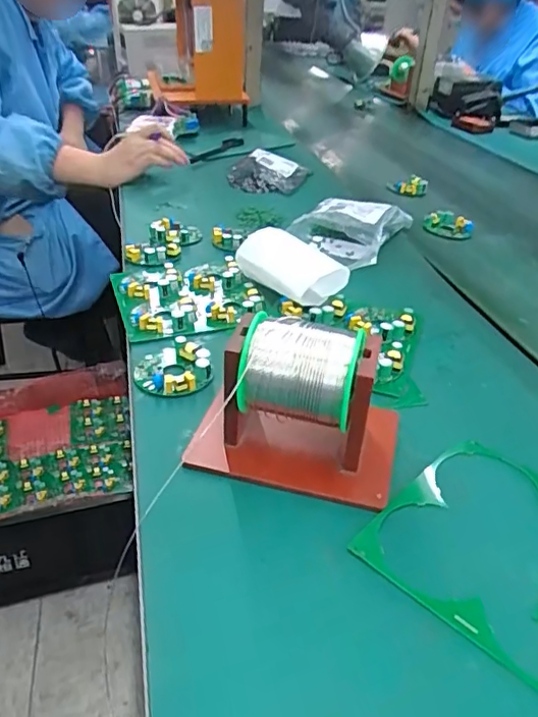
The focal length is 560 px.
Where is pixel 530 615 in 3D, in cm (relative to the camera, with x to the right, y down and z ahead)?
(14.1, 13.9, 30.4)

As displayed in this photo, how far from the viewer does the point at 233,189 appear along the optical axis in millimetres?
891

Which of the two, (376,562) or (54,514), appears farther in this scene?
(54,514)

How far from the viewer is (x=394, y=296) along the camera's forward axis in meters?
0.627

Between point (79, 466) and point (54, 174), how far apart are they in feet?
1.826

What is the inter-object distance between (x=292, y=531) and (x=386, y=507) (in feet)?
0.208

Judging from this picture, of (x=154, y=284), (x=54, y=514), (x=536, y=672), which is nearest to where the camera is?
(x=536, y=672)

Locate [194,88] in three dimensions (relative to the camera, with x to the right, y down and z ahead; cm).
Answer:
(-16.0, -57.7, 120.4)

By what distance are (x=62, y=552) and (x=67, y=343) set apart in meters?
0.773

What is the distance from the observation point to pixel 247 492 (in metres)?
0.368

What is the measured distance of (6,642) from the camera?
1.021 meters

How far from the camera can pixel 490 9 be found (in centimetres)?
153.7

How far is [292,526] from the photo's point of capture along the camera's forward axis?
0.349 metres

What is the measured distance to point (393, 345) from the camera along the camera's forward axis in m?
0.489

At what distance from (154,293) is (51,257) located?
0.765 metres

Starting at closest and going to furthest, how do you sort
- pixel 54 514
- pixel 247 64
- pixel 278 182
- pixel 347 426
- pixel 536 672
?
pixel 536 672 < pixel 347 426 < pixel 278 182 < pixel 54 514 < pixel 247 64

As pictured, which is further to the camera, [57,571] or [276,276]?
[57,571]

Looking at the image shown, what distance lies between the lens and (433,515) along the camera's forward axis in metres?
0.360

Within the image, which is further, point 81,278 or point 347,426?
point 81,278

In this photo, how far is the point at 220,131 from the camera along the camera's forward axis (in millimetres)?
1169

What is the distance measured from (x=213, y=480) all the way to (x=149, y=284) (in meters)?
0.277

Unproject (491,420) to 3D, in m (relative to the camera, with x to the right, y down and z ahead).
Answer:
(0.175, 0.048, 0.443)

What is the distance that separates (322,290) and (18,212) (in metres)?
0.824
